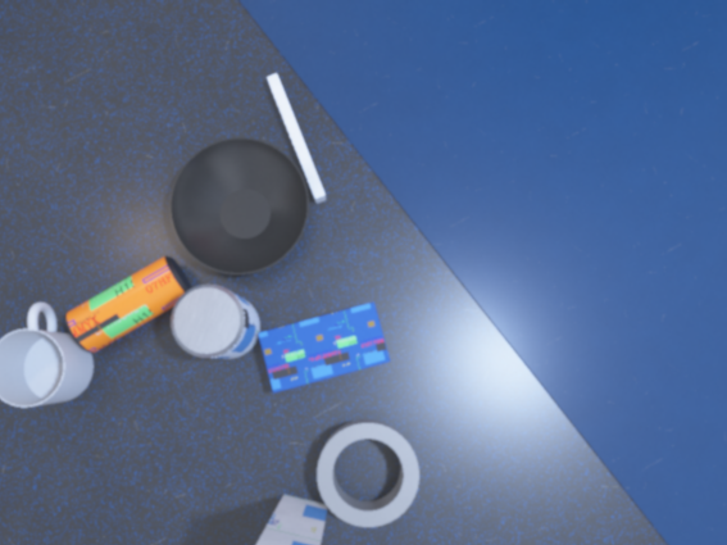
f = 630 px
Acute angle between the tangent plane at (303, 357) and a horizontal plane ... 0°
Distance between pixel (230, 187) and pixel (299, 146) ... 9.5 centimeters
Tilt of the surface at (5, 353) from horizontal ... 90°
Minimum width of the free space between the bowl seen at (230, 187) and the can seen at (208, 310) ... 2.0 centimeters
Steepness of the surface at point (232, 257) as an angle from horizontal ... 38°
